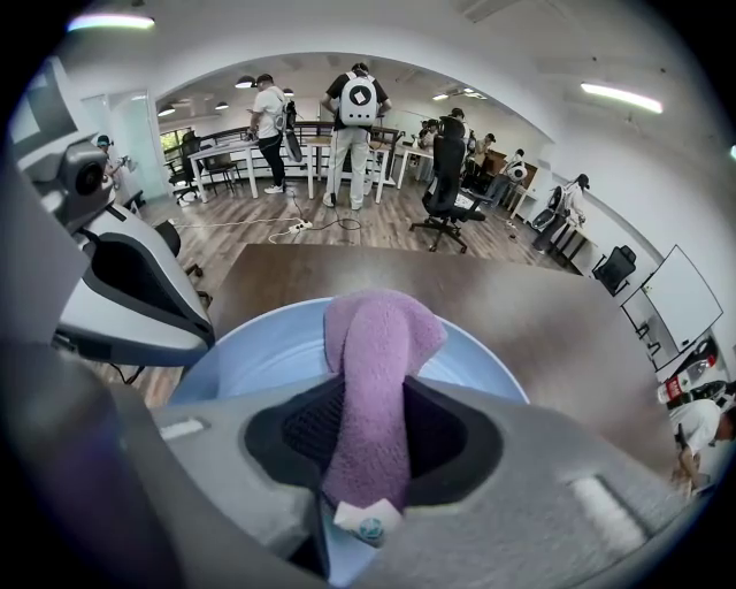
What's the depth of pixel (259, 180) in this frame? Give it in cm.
Somewhere near 263.7 cm.
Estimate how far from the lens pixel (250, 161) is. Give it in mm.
Roughly 1725 mm.
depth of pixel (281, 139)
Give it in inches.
Approximately 68.9 in.
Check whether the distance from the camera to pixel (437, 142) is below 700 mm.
No
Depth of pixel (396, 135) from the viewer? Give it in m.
2.507 m.
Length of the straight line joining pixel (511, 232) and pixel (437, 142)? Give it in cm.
Roughly 259.1 cm in a straight line.
